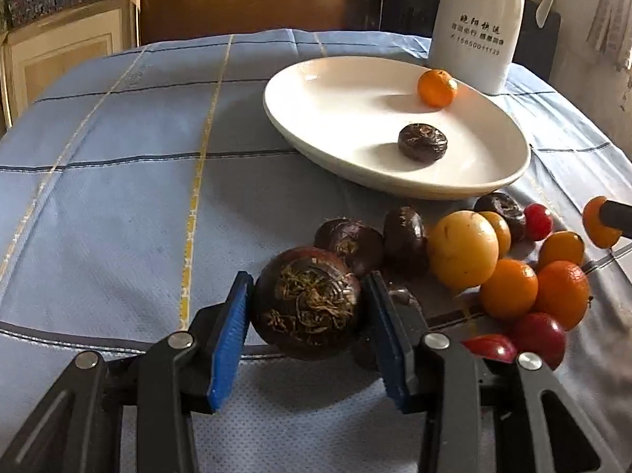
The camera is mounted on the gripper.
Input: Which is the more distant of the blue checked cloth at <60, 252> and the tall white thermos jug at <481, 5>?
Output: the tall white thermos jug
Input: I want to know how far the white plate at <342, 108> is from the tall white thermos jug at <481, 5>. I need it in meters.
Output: 0.281 meters
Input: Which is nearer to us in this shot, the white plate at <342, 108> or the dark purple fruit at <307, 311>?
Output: the dark purple fruit
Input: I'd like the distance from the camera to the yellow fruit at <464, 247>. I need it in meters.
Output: 0.149 meters
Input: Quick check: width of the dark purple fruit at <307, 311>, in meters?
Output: 0.037 meters
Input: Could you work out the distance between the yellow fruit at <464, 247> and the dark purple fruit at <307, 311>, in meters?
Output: 0.096 meters
